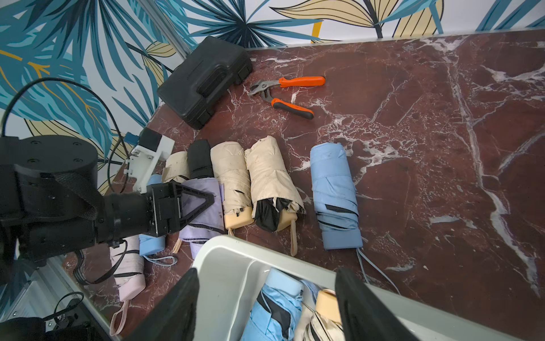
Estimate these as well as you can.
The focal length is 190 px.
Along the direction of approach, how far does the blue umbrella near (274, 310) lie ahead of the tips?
about 82 mm
